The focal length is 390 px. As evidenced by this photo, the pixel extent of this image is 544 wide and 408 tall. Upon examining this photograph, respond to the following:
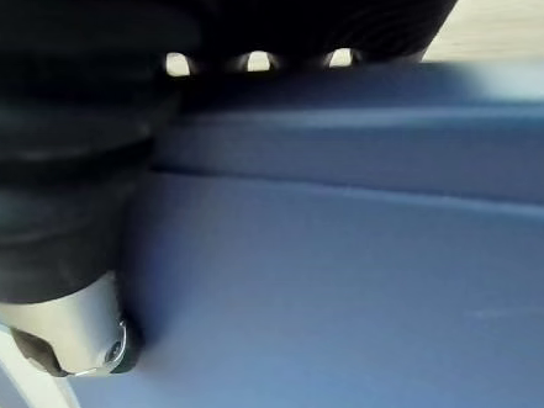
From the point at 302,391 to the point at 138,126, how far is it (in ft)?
0.213

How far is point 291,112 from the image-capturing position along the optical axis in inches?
2.32

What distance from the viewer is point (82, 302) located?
2.98 inches

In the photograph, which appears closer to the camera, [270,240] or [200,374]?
[270,240]

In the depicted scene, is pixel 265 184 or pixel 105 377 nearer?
pixel 265 184

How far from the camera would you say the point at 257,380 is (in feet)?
0.290

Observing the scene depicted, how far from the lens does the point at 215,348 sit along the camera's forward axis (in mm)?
89

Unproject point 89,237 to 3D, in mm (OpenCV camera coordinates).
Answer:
(-35, 6, 70)

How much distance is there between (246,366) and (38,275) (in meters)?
0.050

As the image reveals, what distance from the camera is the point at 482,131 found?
0.170 feet

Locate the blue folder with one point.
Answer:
[384,303]

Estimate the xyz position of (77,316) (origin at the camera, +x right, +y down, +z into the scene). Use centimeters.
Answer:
(-4.2, 2.4, 7.6)

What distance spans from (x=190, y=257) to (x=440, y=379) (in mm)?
50

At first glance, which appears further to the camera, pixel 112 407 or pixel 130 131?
pixel 112 407

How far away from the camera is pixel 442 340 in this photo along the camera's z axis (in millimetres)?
65

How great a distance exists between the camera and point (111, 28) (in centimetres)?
5.3

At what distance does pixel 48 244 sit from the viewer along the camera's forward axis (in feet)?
0.212
